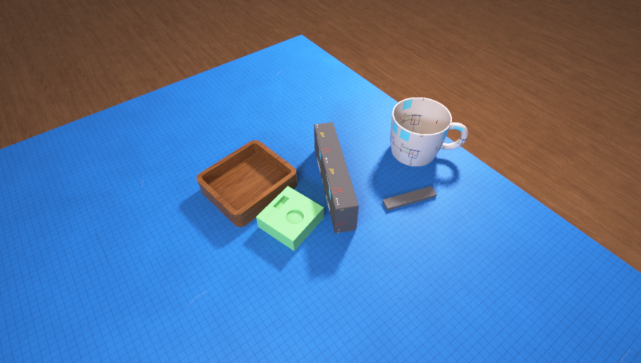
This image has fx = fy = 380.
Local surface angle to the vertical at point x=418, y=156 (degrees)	8
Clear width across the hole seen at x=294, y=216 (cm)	2.4
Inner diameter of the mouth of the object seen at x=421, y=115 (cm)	8.3
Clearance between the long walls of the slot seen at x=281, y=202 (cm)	1.0
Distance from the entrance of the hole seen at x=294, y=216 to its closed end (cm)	0.3
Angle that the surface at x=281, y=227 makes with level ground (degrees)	1
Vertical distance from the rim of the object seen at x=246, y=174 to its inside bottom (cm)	2.2
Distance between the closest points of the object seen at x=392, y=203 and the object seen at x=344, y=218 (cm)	4.9
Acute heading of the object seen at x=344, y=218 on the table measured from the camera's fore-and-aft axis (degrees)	9
